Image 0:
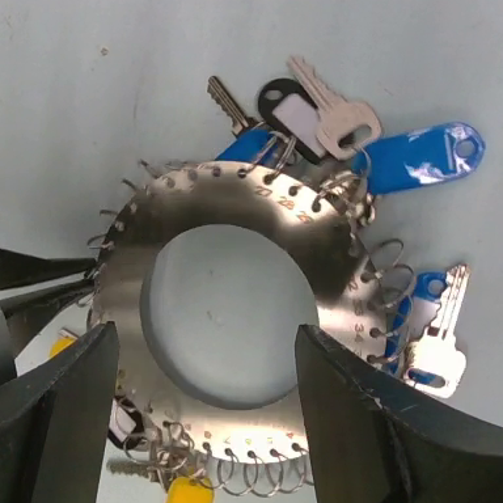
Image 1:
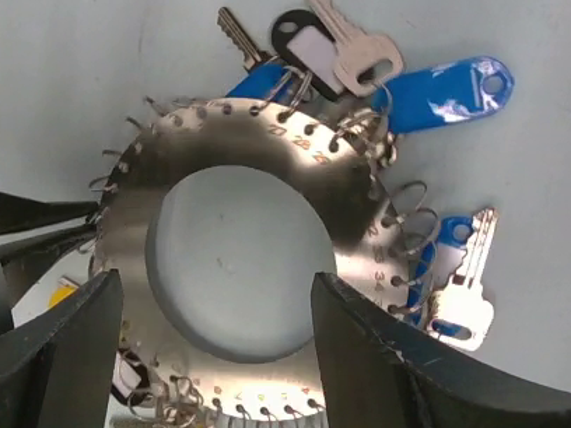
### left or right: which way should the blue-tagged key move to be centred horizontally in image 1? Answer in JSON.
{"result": "left"}

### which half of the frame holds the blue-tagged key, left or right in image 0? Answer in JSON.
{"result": "right"}

